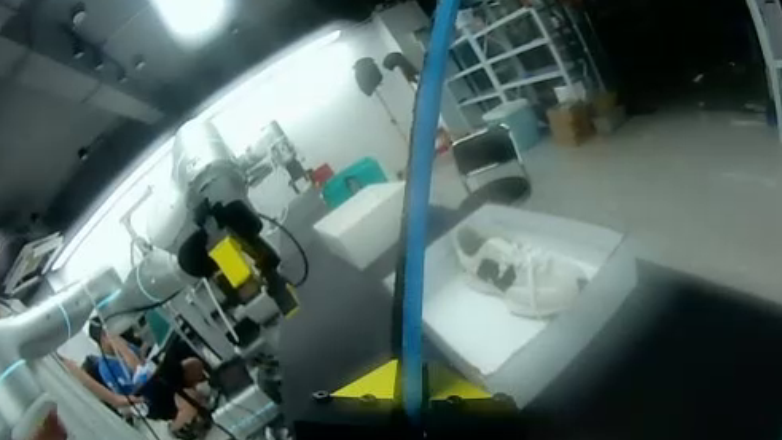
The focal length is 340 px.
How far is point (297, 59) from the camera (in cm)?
390.8
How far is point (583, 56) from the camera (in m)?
2.683
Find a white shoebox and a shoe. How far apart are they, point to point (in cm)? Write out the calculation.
White shoebox: at (488, 343), depth ≈ 52.2 cm
Shoe: at (539, 282), depth ≈ 48.7 cm
Offset across the image ≈ 12.5 cm
Depth offset = 52.2 - 48.7 = 3.5 cm
Straight-line distance = √(offset across the image² + depth offset²) = √(12.5² + 3.5²) = 13.0 cm
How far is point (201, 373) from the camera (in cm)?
213.0
